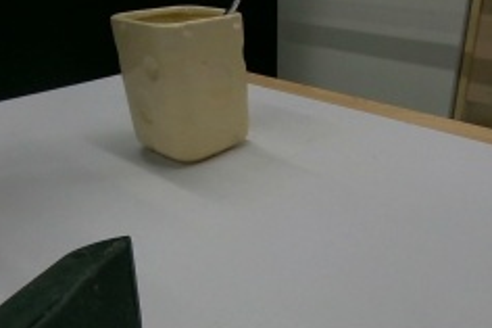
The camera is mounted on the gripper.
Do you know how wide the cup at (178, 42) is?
97 millimeters
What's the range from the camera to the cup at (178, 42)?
323 millimeters
